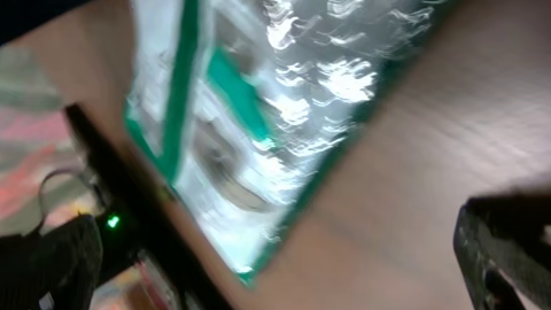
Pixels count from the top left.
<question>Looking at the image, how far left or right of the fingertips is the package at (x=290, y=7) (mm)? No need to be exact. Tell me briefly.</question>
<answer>Should be 5 millimeters right.</answer>
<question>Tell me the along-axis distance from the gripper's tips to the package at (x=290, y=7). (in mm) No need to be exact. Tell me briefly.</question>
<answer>Approx. 40 millimeters.</answer>
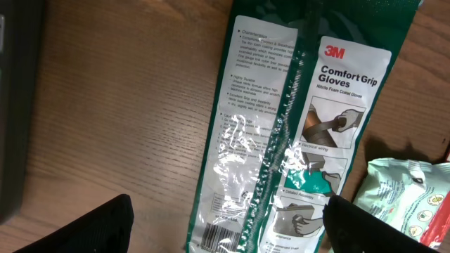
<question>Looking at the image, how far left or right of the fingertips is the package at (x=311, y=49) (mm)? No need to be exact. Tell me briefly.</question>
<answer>Should be 67 millimeters right.</answer>
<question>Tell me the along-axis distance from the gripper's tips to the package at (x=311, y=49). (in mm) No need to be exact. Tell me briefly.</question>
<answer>Approx. 115 millimeters.</answer>
